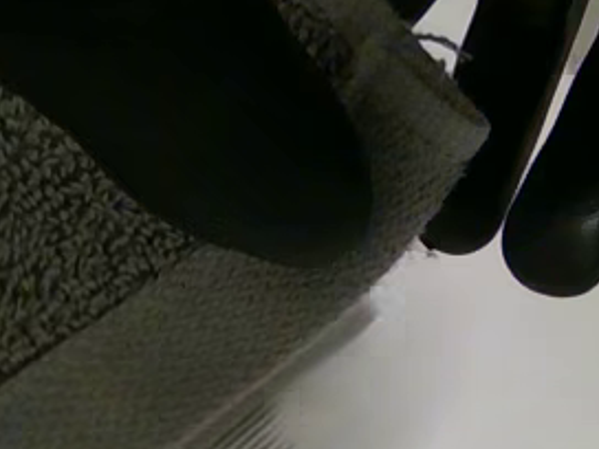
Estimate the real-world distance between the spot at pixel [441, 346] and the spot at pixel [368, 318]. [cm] 3.8 cm
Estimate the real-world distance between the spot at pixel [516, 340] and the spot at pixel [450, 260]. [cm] 4.5 cm
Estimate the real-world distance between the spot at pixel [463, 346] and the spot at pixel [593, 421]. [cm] 9.1 cm
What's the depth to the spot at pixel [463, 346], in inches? 13.0 in
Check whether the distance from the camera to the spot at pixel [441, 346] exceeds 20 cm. Yes
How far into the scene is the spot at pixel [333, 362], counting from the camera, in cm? 27.3 cm
